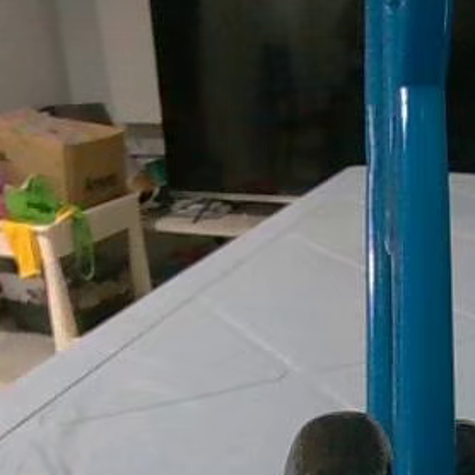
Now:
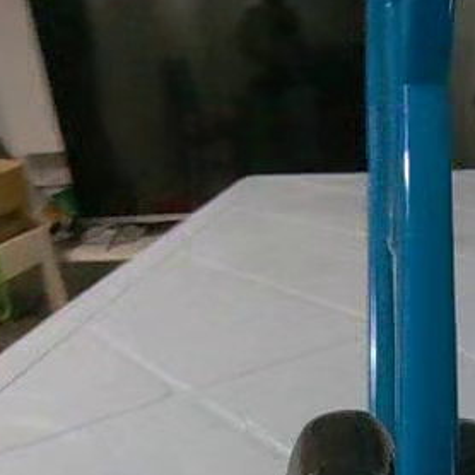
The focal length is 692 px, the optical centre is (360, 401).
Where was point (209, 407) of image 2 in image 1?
[323, 393]
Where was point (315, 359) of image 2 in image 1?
hidden
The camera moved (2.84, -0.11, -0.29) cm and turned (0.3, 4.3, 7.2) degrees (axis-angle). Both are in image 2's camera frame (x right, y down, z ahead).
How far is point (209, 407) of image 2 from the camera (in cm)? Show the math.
Match in image 1: (323, 393)
Lens distortion: small
Without the rotation = (323, 393) rotated by (-0.3, -4.3, -7.2) degrees = (270, 405)
Shift in x = 270 - 209 = 61 px
Pixels from centre = 270 - 360 = -90 px
Depth = (focal length × move right - pixels from centre × move ahead) / shift = (692 × 2.84 - (-90) × (-0.29)) / 61 = (1965.28 - 26.1) / 61 = 1939.18 / 61 = 31.8 cm
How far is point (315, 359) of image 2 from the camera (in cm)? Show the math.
Match in image 1: hidden, so can't triangulate
Estimated depth ≈ 34.7 cm
